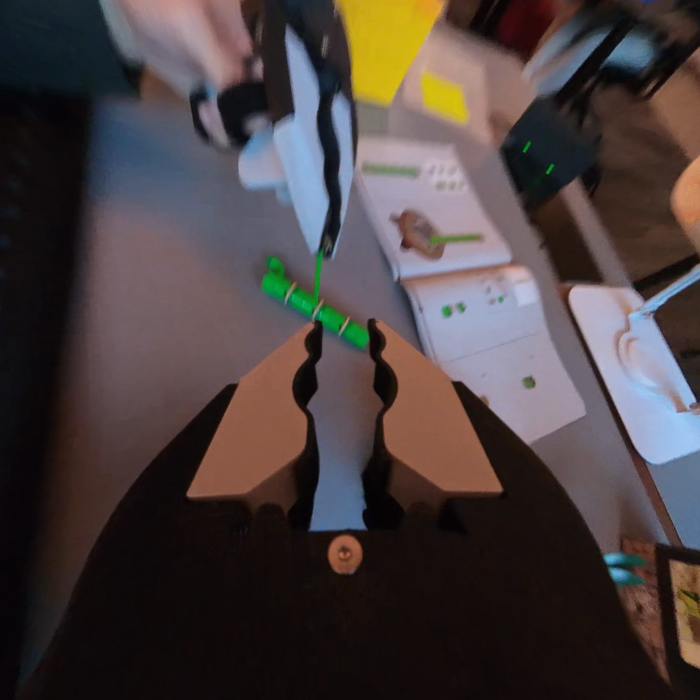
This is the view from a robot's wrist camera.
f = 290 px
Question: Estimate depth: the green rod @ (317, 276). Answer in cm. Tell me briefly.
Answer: The z-distance from the camera to the green rod @ (317, 276) is 20.6 centimeters.

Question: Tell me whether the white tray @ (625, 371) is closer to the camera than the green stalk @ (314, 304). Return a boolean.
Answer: false

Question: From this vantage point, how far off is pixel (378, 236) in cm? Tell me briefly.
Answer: From the lens, pixel (378, 236) is about 31.1 centimeters away.

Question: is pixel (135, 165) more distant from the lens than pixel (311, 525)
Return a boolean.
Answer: true

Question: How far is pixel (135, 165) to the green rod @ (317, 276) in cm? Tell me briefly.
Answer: The distance of pixel (135, 165) from the green rod @ (317, 276) is about 19.4 centimeters.

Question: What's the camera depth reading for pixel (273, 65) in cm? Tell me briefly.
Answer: From the viewpoint of this photo, pixel (273, 65) is 14.2 centimeters away.

